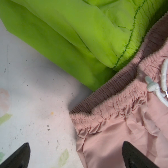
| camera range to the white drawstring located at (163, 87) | 125 mm. |
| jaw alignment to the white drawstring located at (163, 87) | Right by 117 mm, up by 35 mm. |
